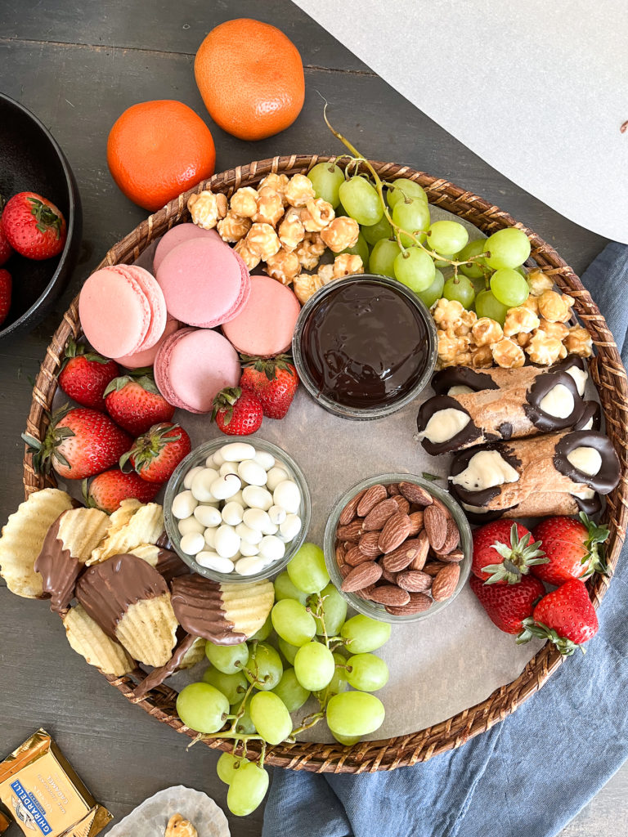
### Quick one: depth of the single green grape @ (354, 713), in centimeters? Answer in JSON.
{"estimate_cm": 45.2}

### I'm wondering how far the red strawberry @ (78, 444) is from the glass bowl of almonds @ (397, 548). I need it in centimeters. Answer in JSON.
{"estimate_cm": 16.6}

### I need the actual distance from the mandarin orange @ (249, 78) to the single green grape @ (354, 713), not the on-screen one. I need it in centimeters. Answer in JSON.
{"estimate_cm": 32.8}

### What's the z-distance of the mandarin orange @ (249, 78) from the camera, in centimeters? Answer in JSON.
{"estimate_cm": 49.4}

### Determine whether the pink macaron @ (204, 282) is located at a distance greater than 20 cm from the camera. Answer in JSON.
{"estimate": true}

### Which of these is closer to the viewer: the glass bowl of almonds @ (397, 548) or the spot at (555, 124)? Answer in JSON.
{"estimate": "glass bowl of almonds @ (397, 548)"}

### Along the viewing direction, how far away is the red strawberry @ (78, 444), in centimeters? Answer in JSON.
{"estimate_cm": 46.6}

### Can you tell if the glass bowl of melted chocolate @ (364, 346) is more than 36 cm away from the camera? Answer in JSON.
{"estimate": true}

